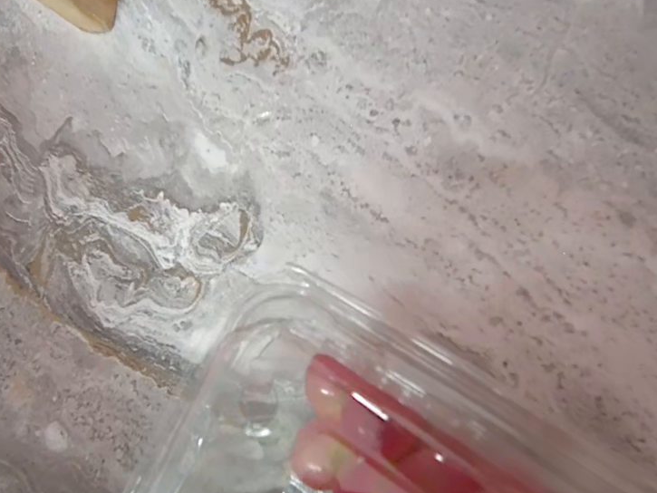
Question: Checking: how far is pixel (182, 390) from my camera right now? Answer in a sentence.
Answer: The camera is 0.208 metres from pixel (182, 390).

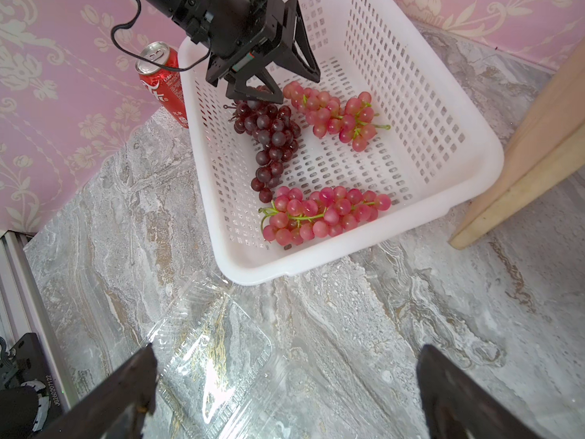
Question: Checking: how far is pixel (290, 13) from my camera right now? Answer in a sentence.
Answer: The camera is 0.256 metres from pixel (290, 13).

